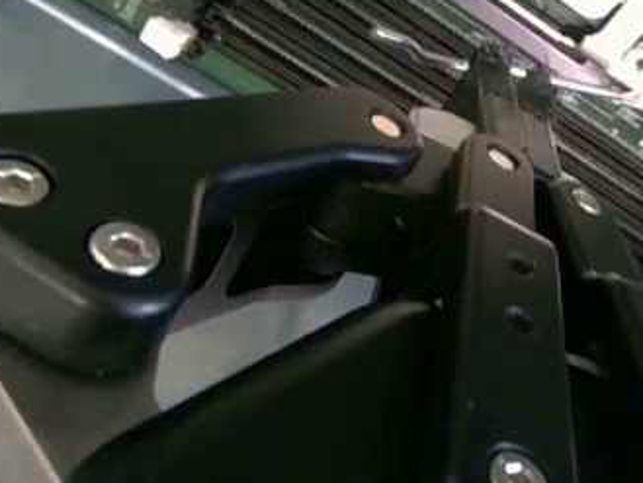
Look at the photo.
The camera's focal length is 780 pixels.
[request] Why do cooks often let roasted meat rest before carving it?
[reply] Resting helps the meat hold on to its juices, so fewer run out when it is cut.
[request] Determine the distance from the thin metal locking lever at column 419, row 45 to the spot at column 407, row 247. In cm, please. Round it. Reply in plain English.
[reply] Around 8cm, point to point.
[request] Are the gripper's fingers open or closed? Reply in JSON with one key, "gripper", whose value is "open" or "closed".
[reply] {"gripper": "closed"}
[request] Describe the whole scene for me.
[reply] Black mechanical gripper parts with silver bolts fill most of the view. Beyond them, near the top, is a green circuit board with rows of long dark slots, a small white block and a thin bent metal rod. A plain grey surface shows at the upper left.
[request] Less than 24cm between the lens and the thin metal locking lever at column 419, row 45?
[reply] Yep
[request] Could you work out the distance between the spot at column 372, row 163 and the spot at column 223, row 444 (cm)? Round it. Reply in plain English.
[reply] Estimated: 5cm.
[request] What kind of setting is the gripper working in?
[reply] It is working over a green circuit board with long dark slots, which looks like a computer motherboard.
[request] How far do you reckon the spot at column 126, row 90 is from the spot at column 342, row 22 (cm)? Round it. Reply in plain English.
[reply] ~5cm
